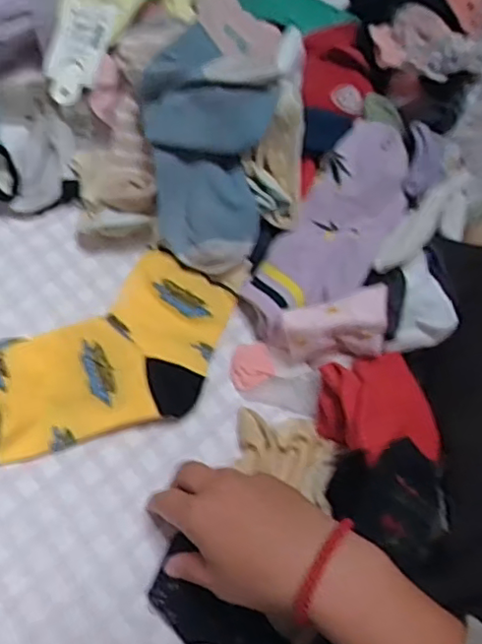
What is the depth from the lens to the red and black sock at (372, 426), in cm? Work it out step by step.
Edge pixels: (358, 359), (399, 552)
Actual size across the view ≈ 14.1 cm
Size in pixels = sqrt((399 - 358)^2 + (552 - 359)^2) = 197 px
Focal length ≈ 620 px
Depth = focal length * actual size / size in pixels = 620 * 14.1 / 197 = 44.4 cm
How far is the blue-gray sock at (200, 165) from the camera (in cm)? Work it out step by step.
Edge pixels: (211, 39), (181, 263)
Actual size across the view ≈ 17.3 cm
Size in pixels = sqrt((211 - 181)^2 + (263 - 39)^2) = 226 px
Depth = focal length * actual size / size in pixels = 620 * 17.3 / 226 = 47.5 cm
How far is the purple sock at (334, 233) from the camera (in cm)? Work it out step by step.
Edge pixels: (391, 125), (261, 321)
Actual size across the view ≈ 18.7 cm
Size in pixels = sqrt((391 - 261)^2 + (321 - 125)^2) = 235 px
Depth = focal length * actual size / size in pixels = 620 * 18.7 / 235 = 49.3 cm
